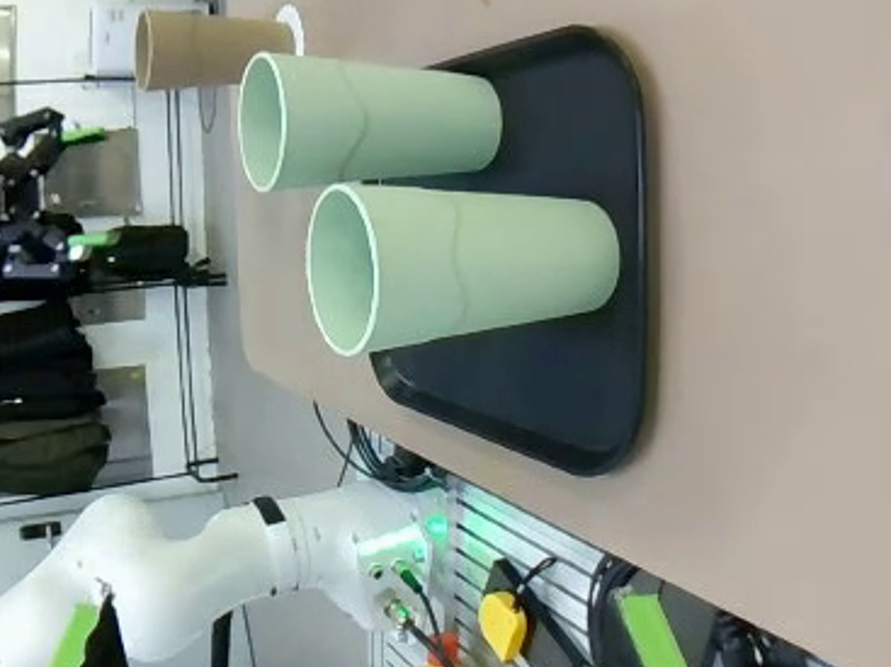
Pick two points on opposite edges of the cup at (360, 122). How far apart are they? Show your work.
Real span ~ 17.3 cm
Opposite edges: (239, 122), (501, 122)
Span in the image = 501 - 239 = 262 px
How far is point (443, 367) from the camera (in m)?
0.680
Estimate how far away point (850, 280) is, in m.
0.337
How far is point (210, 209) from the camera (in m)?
4.109
